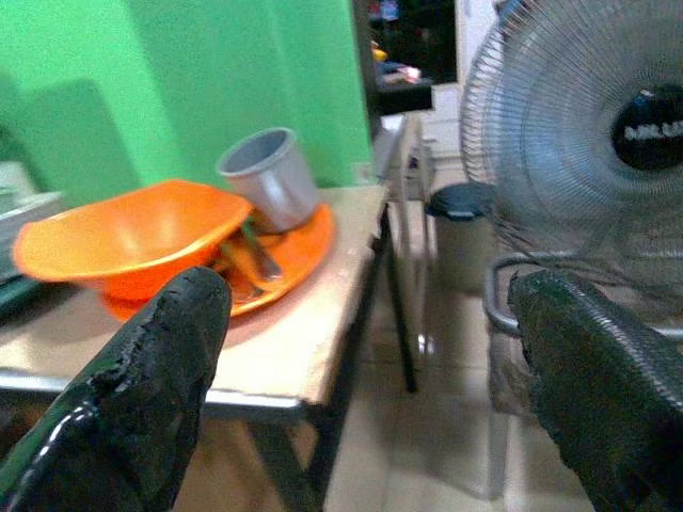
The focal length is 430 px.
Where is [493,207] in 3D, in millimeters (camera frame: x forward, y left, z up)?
(717, -255, 73)

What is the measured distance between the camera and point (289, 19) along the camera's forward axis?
457 millimetres

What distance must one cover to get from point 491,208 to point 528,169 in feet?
0.478

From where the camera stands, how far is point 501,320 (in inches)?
26.22

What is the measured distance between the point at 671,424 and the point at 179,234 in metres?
0.445

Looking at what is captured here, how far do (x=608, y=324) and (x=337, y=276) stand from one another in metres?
0.303

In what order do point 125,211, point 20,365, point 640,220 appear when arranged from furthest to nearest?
point 640,220 → point 125,211 → point 20,365

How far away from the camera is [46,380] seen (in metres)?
0.313

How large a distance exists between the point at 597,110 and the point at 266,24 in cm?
40.1

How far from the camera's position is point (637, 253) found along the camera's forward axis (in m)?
0.650

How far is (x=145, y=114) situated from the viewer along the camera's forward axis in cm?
56.1

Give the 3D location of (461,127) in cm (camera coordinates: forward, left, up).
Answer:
(61.7, -17.4, 17.7)

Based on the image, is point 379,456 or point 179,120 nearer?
point 179,120

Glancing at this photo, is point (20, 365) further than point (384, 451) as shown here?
No

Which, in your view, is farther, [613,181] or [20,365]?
[613,181]

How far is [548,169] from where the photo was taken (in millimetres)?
580

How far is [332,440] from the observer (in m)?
0.505

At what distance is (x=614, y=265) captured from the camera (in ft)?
2.222

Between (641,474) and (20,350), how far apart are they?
430 millimetres

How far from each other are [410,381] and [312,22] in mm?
850

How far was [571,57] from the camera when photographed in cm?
52.2

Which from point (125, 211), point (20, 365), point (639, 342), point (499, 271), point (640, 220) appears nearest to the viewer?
point (639, 342)

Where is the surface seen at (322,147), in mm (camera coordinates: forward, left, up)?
(521, 21, 125)
